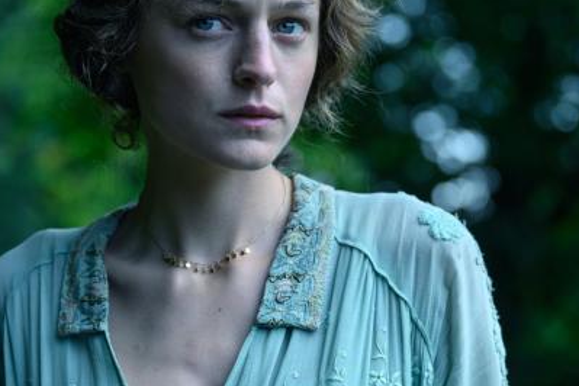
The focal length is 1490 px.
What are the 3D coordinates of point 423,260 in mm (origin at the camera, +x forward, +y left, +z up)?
(2162, -193, -98)

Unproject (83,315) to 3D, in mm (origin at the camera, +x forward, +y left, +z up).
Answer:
(2210, 306, -182)

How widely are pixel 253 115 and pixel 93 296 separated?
38cm

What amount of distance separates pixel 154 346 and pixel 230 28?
471mm

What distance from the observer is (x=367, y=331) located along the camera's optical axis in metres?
2.13

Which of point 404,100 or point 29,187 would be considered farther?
point 29,187

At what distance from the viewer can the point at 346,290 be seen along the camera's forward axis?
84.9 inches

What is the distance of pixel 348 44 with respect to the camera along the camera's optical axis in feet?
7.70

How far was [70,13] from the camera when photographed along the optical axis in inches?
91.0

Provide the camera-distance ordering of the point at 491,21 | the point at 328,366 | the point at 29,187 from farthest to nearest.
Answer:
the point at 29,187 > the point at 491,21 > the point at 328,366

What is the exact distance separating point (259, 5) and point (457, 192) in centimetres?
556

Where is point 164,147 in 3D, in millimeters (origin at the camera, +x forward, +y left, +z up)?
(2271, 189, 69)

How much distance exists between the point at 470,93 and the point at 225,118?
5609 mm

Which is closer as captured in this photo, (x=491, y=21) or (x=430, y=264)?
(x=430, y=264)

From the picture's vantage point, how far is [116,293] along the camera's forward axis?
225cm

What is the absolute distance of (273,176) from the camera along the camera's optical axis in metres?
2.30

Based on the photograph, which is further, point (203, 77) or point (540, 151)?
point (540, 151)

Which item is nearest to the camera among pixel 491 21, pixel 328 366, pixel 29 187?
pixel 328 366

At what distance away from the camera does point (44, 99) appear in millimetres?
13031

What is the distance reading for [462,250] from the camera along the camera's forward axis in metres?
2.17

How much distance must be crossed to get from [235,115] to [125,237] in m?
0.35

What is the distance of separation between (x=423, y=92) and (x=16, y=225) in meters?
17.0

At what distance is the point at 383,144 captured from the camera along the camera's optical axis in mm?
7406
